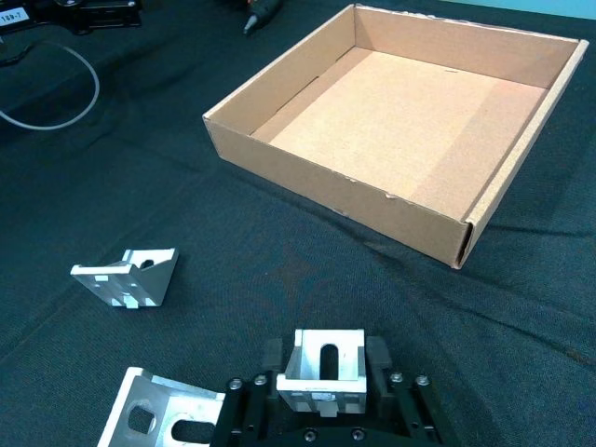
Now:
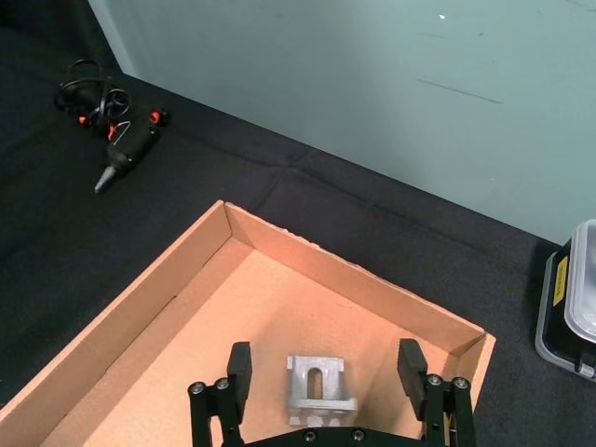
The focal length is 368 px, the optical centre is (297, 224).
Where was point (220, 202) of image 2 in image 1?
[350, 5]
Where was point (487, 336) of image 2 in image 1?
[580, 43]
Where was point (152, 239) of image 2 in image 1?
hidden
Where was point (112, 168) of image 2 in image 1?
[255, 16]
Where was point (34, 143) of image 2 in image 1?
[190, 18]
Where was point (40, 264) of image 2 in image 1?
[214, 73]
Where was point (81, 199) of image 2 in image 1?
[233, 41]
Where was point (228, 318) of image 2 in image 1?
[361, 84]
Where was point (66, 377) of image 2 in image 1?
[258, 95]
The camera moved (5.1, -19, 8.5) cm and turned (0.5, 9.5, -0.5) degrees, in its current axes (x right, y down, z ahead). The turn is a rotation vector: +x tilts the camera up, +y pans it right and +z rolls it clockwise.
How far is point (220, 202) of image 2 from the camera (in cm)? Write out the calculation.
In image 1: (350, 5)
Lens distortion: small
Without the rotation = (350, 5) rotated by (-0.5, -9.5, 0.5) degrees = (290, 12)
Shift in y = 12 − 202 = -190 px
Pixels from centre = 12 − 224 = -212 px
Depth = (focal length × move down − pixels from centre × move ahead) ÷ shift = (368 × (-19) − (-212) × 8.5) ÷ (-190) = (-6992 − (-1802)) ÷ (-190) = -5190 ÷ (-190) = 27.3 cm
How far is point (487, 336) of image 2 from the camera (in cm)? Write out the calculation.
In image 1: (580, 43)
Lens distortion: small
Without the rotation = (580, 43) rotated by (-0.5, -9.5, 0.5) degrees = (494, 67)
Shift in y = 67 − 336 = -269 px
Pixels from centre = 67 − 224 = -157 px
Depth = (focal length × move down − pixels from centre × move ahead) ÷ shift = (368 × (-19) − (-157) × 8.5) ÷ (-269) = (-6992 − (-1334.5)) ÷ (-269) = -5657.5 ÷ (-269) = 21.0 cm
